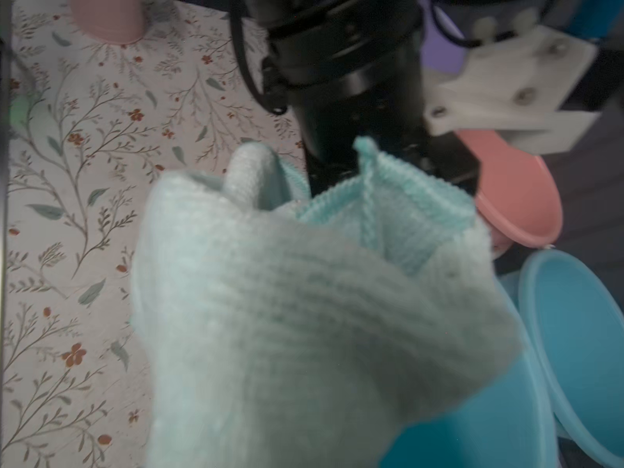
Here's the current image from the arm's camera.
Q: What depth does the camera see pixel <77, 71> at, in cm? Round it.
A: about 35 centimetres
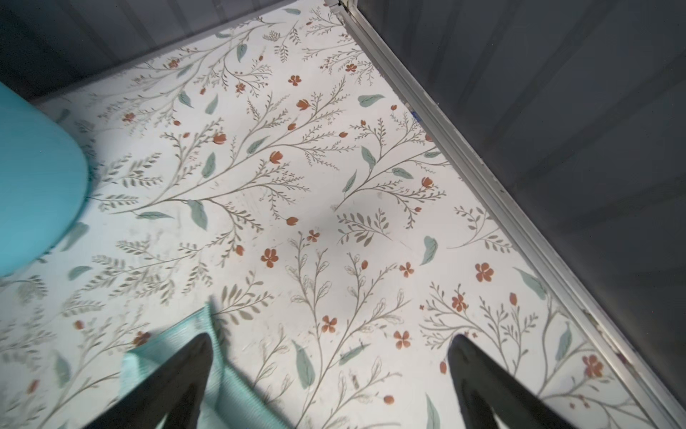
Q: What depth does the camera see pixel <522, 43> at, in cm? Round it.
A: about 22 centimetres
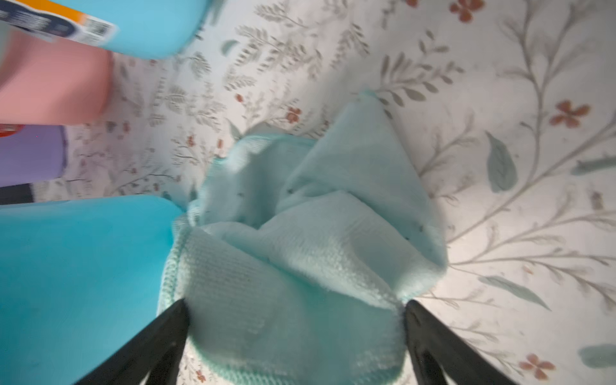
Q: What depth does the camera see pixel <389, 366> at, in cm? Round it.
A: about 9 centimetres
